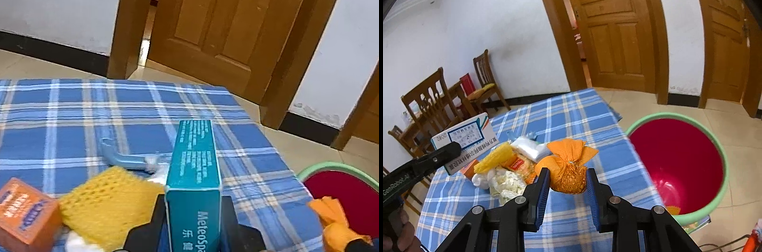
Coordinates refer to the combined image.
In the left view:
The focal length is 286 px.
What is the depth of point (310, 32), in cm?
121.9
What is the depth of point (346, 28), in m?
1.178
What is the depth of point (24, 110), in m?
0.316
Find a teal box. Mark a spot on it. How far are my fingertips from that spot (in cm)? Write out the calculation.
Where the fingertips would meet: pixel (197, 204), depth ~ 13.1 cm
Teal box: pixel (195, 195), depth ~ 9.7 cm
Ahead = object depth - fingertip depth = 9.7 - 13.1 = -3.4 cm
Right of the fingertips ~ -0.1 cm
Down from the fingertips ~ -1.3 cm
Straight-line distance = sqrt(ahead**2 + right**2 + down**2) = sqrt((-3.4)**2 + (-0.1)**2 + (-1.3)**2) = 3.6 cm
